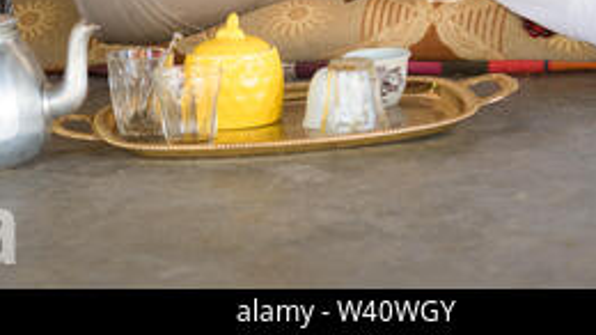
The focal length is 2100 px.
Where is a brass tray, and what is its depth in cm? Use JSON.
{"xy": [289, 134], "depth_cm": 200.3}
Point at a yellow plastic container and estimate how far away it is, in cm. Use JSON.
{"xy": [244, 76], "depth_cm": 200.2}
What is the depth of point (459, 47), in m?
2.251
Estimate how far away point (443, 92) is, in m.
2.115
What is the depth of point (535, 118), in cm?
210.3
